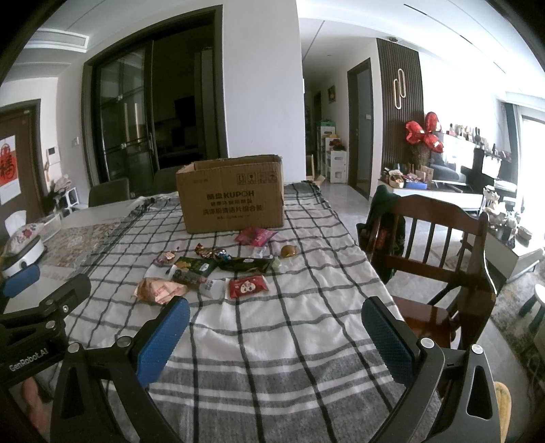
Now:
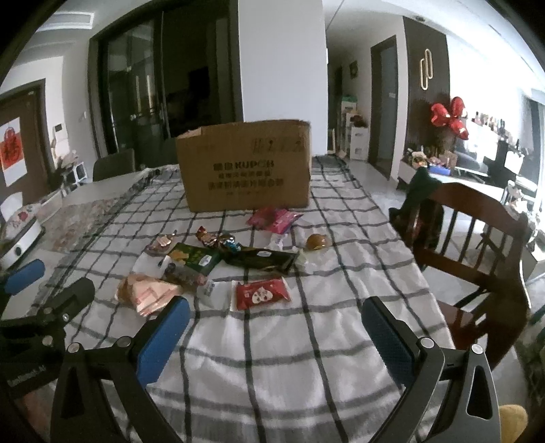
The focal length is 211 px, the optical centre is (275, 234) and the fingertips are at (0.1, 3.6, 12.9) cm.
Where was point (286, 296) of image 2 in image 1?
[265, 287]
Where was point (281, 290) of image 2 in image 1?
[261, 283]
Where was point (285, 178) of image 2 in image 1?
[263, 204]
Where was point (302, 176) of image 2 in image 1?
[277, 202]
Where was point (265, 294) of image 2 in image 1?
[249, 285]
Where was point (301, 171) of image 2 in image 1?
[276, 198]
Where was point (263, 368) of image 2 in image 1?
[250, 334]
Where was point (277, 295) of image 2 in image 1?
[259, 286]
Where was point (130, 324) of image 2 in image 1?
[146, 315]
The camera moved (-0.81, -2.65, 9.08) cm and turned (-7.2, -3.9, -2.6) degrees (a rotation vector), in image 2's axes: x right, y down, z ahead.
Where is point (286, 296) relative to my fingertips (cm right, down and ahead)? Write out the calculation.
In image 1: (265, 287)
Lens distortion: small
Corrected for the turn = (265, 287) rotated by (7.2, 3.9, 2.6) degrees = (278, 259)
Shift in y = 259 - 296 = -37 px
Pixels from centre = 259 - 234 = 25 px
Depth = (focal length · move down - pixels from centre · move ahead) / shift = (211 · (-2.65) - 25 · 9.08) / (-37) = (-559.15 - 227) / (-37) = -786.15 / (-37) = 21.2 cm
Right of the camera ≈ 1.1 cm
Down from the camera ≈ 6.4 cm
Offset = (right, down, depth) - fingertips = (1.1, 6.4, 21.2) - (0.1, 3.6, 12.9) = (1.0, 2.8, 8.3) cm
Between the fingers? no
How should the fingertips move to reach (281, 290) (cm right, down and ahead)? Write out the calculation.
In image 1: (261, 283)
Lens distortion: small
Corrected for the turn = (261, 283) rotated by (7.2, 3.9, 2.6) degrees = (274, 255)
Shift in y = 255 - 290 = -35 px
Pixels from centre = 255 - 234 = 21 px
Depth = (focal length · move down - pixels from centre · move ahead) / shift = (211 · (-2.65) - 21 · 9.08) / (-35) = (-559.15 - 190.68) / (-35) = -749.83 / (-35) = 21.4 cm
Right of the camera = (x - centre x) · depth / focal length = (281 - 275) · 21.4 / 211 = 0.6 cm
Down from the camera = (y - centre y) · depth / focal length = (290 - 234) · 21.4 / 211 = 5.7 cm
Offset = (right, down, depth) - fingertips = (0.6, 5.7, 21.4) - (0.1, 3.6, 12.9) = (0.5, 2.1, 8.5) cm
Between the fingers? no
